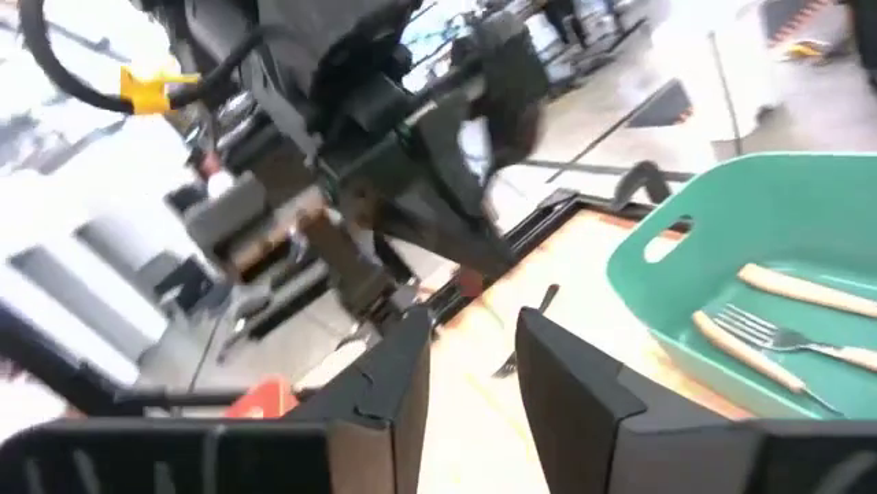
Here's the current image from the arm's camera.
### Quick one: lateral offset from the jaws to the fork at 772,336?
right: 0.275m

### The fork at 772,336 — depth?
about 0.374m

